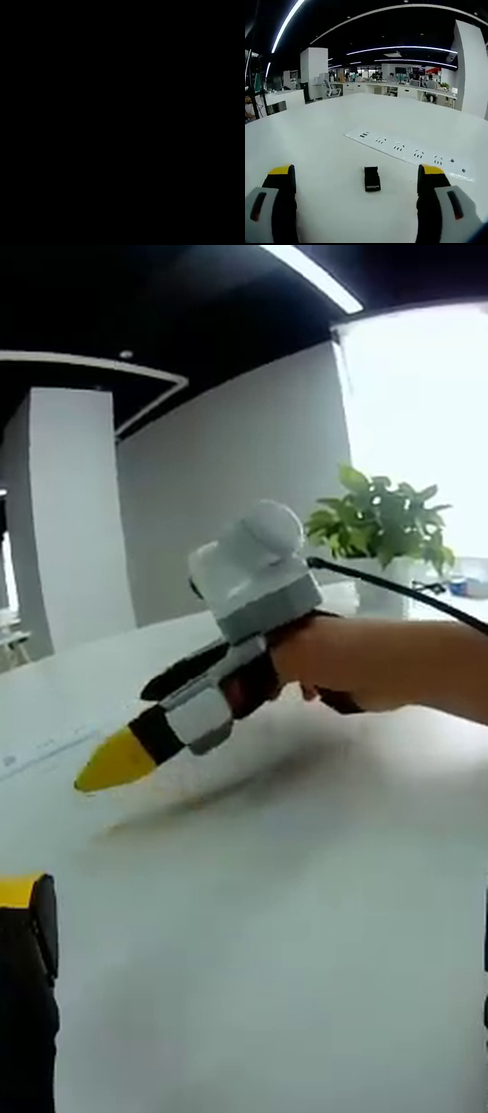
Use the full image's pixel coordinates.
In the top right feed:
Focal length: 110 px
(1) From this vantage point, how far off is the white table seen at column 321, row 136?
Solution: About 23.3 cm.
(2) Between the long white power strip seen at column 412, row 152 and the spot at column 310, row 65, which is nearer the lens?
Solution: The long white power strip seen at column 412, row 152.
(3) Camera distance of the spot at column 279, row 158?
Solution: About 14.6 cm.
